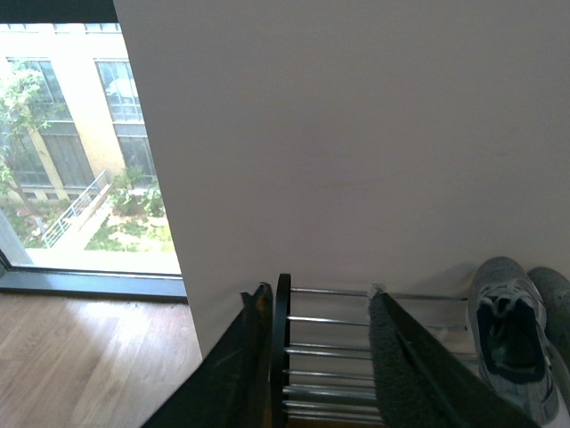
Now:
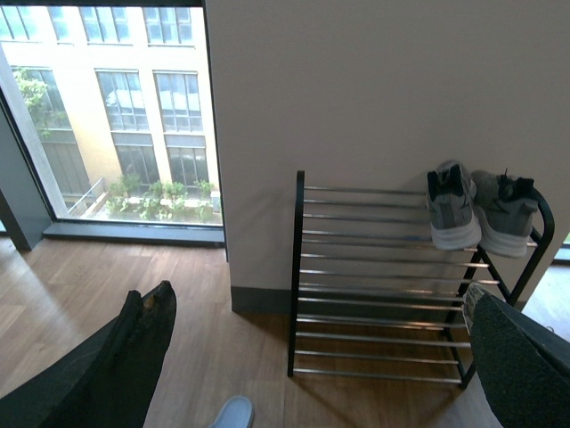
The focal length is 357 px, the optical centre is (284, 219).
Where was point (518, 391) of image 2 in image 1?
on the gripper
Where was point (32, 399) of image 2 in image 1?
on the gripper
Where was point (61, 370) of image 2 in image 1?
on the gripper
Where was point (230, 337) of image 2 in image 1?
hidden
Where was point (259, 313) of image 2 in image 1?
hidden
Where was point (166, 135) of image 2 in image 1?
hidden
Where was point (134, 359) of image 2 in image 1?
on the gripper
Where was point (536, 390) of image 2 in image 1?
on the gripper
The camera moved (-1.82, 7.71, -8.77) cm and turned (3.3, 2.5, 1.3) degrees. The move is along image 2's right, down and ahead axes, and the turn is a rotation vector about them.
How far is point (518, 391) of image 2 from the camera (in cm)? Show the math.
Match in image 1: it moves with the camera, so can't triangulate
Depth by eye ≈ 7.9 cm
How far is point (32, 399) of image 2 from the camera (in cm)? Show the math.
Match in image 1: it moves with the camera, so can't triangulate
Depth by eye ≈ 6.0 cm
